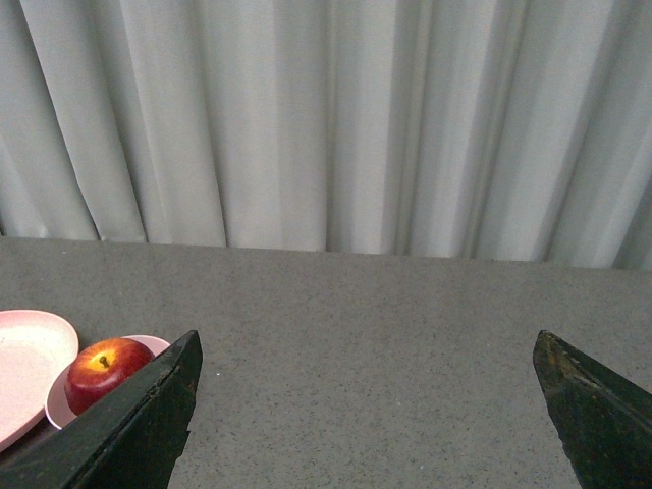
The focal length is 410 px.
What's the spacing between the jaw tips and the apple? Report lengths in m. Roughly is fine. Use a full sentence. The Euclidean distance from the gripper fingertips to the apple is 0.35 metres.
